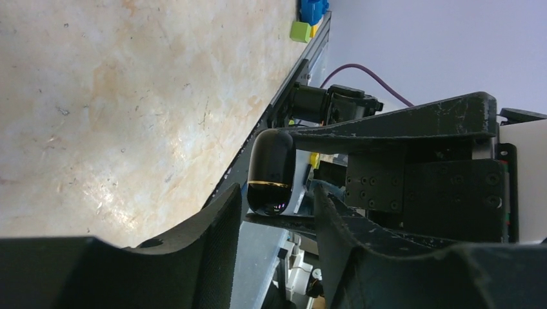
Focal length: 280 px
In this photo, of pixel 273,294 and pixel 55,214, the more distant one is pixel 273,294.
The 3D distance between pixel 258,264 and pixel 241,167 comes to thirty-two centimetres.
The distance from the camera to pixel 349,248 comes out to seven centimetres.
The depth gap between pixel 501,277 and the farther pixel 310,276 is one hundred one centimetres.
distance from pixel 349,248 to pixel 501,277 is roughly four centimetres
From the look of it, pixel 241,167 is thirty-eight centimetres from the camera.
From where the picture was taken, pixel 258,264 is about sixty-one centimetres away.
